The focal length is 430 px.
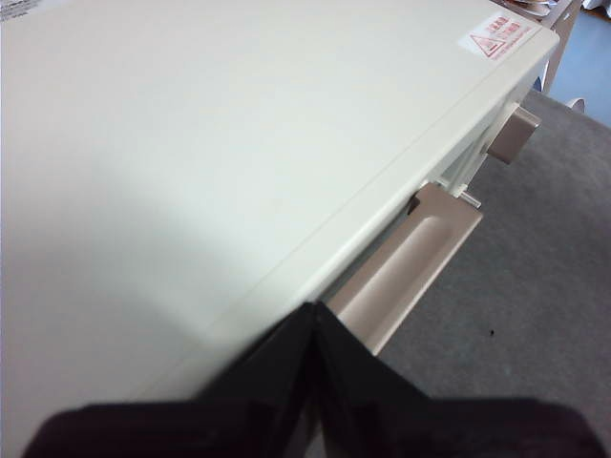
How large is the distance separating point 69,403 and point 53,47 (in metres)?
0.143

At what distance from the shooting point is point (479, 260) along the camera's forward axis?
39.3 centimetres

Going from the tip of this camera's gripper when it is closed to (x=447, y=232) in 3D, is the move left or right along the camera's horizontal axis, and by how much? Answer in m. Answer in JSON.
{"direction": "right", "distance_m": 0.049}

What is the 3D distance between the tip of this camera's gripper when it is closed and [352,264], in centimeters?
3.7

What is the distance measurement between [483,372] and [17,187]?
1.052 feet

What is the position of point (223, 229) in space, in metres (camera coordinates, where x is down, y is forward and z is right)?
(0.000, 0.140, -0.029)

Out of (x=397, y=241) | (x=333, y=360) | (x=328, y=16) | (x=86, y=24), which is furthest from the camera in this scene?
(x=328, y=16)

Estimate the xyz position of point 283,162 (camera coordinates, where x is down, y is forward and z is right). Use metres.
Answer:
(-0.025, 0.159, -0.011)

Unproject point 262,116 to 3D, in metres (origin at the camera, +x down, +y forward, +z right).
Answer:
(-0.044, 0.170, -0.020)

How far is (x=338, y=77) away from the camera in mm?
190

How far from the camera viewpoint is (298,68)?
0.626 ft

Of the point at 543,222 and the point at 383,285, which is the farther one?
the point at 543,222

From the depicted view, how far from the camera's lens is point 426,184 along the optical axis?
172mm

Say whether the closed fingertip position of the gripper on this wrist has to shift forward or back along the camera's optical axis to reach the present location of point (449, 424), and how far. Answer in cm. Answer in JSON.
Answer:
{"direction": "back", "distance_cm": 7.0}

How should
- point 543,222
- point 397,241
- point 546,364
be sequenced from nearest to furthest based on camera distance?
point 397,241
point 546,364
point 543,222

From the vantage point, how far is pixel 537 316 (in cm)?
36.8

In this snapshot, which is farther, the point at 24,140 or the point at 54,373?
the point at 24,140

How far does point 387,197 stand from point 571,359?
0.288 meters

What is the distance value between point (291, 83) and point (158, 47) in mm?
59

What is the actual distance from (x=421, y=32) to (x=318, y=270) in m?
0.150

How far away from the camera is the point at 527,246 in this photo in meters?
0.410

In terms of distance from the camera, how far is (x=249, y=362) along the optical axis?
0.307ft

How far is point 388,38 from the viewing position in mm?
213

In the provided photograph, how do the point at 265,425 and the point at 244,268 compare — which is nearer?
the point at 265,425

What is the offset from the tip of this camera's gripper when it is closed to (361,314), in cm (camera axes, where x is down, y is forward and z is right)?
(-0.2, 1.8, 1.5)

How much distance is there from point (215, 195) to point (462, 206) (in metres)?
0.094

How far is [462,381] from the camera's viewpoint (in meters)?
0.327
